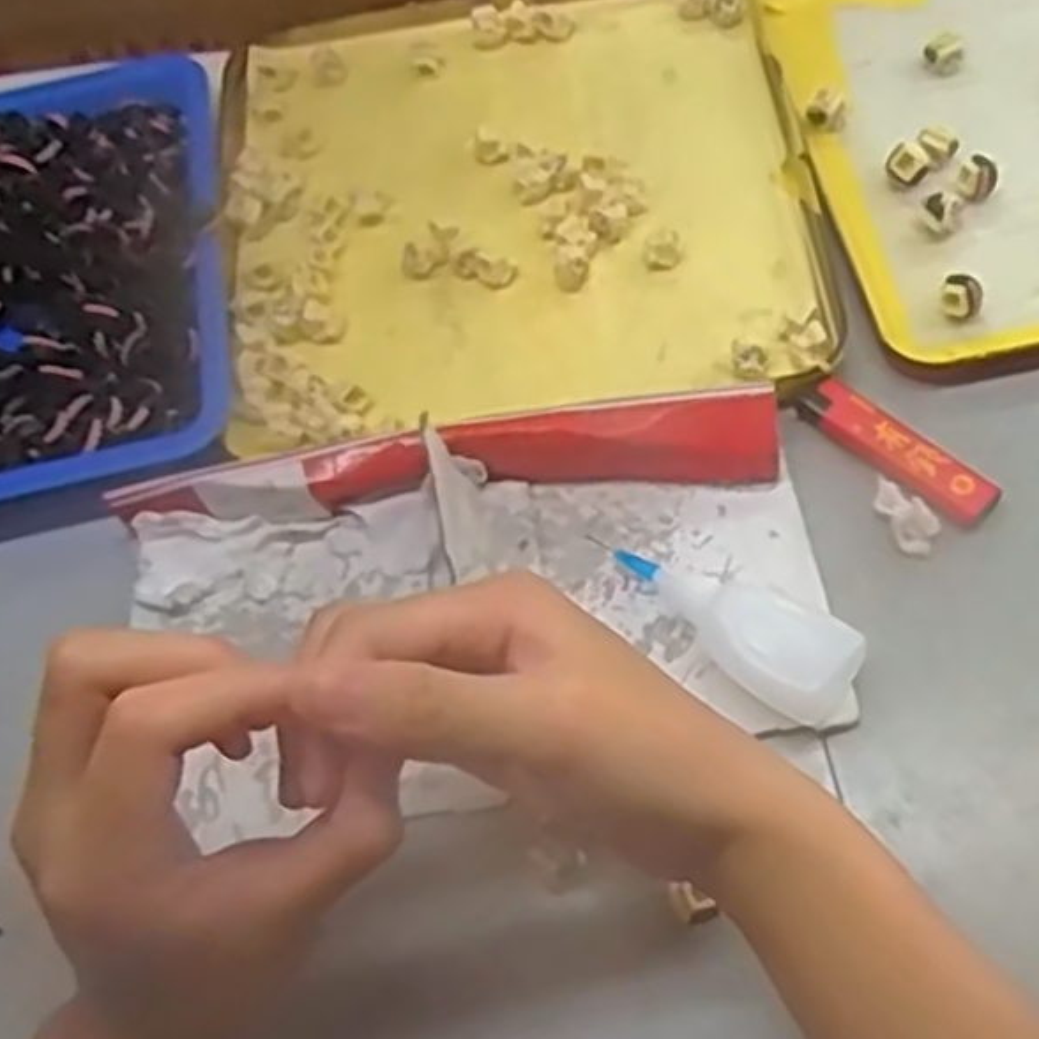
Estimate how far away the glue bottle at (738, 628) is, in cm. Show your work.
Edge pixels: (615, 548), (850, 699)
Actual span ~ 9.2 cm
Apparent span = sqrt((850 - 615)**2 + (699 - 548)**2) = 279 px
Focal length ~ 1190 px
Distance from the camera = focal length * actual span / apparent span = 1190 * 9.2 / 279 = 39.2 cm
